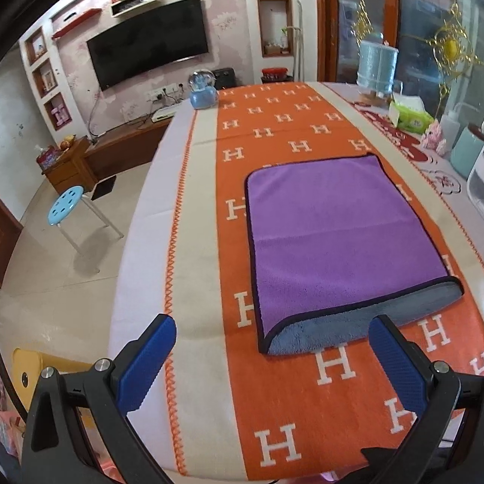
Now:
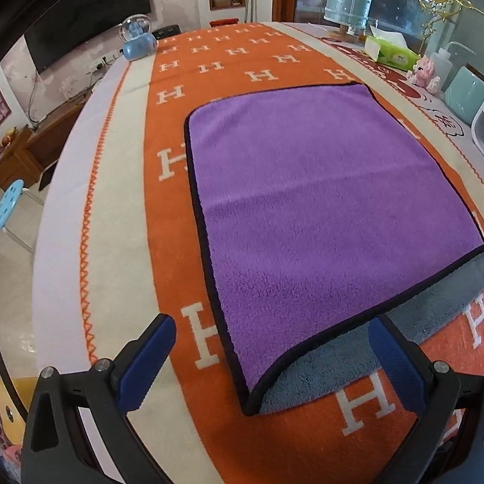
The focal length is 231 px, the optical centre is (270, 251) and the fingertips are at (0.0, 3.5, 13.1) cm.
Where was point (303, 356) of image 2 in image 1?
[298, 322]
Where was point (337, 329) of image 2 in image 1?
[319, 312]
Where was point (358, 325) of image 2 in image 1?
[332, 313]
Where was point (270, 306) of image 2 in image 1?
[284, 297]
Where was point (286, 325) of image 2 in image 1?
[291, 306]
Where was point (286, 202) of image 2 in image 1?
[303, 243]
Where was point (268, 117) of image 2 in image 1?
[300, 183]
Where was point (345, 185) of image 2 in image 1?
[342, 235]
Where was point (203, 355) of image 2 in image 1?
[242, 319]
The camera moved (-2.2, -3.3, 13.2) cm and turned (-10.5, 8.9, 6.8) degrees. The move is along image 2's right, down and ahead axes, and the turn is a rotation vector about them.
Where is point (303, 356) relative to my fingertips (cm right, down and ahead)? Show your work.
Match in image 1: (298, 322)
Lens distortion: small
With the camera's turn undone = (298, 322) rotated by (10.5, -8.9, -6.8) degrees = (267, 276)
Disparity in y = 276 - 356 = -80 px
Pixels from centre = 276 - 251 = 25 px
Depth = (focal length × move down - pixels from centre × move ahead) / disparity = (231 × (-3.3) - 25 × 13.2) / (-80) = (-762.3 - 330) / (-80) = -1092.3 / (-80) = 13.7 cm
Right of the camera ≈ 2.2 cm
Down from the camera ≈ 6.7 cm
From the fingertips = (right, down, depth) - fingertips = (2.2, 6.7, 13.7) - (0.0, 3.5, 13.1) = (2.2, 3.2, 0.6) cm
If I closed now, would that point be between the fingertips? no
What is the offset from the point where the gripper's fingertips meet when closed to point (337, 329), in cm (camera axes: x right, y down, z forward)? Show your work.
Match in image 1: (319, 312)
Lens distortion: small
With the camera's turn undone = (319, 312) rotated by (10.5, -8.9, -6.8) degrees = (286, 264)
Disparity in y = 264 - 329 = -65 px
Pixels from centre = 264 - 251 = 13 px
Depth = (focal length × move down - pixels from centre × move ahead) / disparity = (231 × (-3.3) - 13 × 13.2) / (-65) = (-762.3 - 171.6) / (-65) = -933.9 / (-65) = 14.4 cm
Right of the camera ≈ 4.5 cm
Down from the camera ≈ 5.2 cm
From the fingertips = (right, down, depth) - fingertips = (4.5, 5.2, 14.4) - (0.0, 3.5, 13.1) = (4.5, 1.7, 1.3) cm
If I closed now, would that point be between the fingertips? no
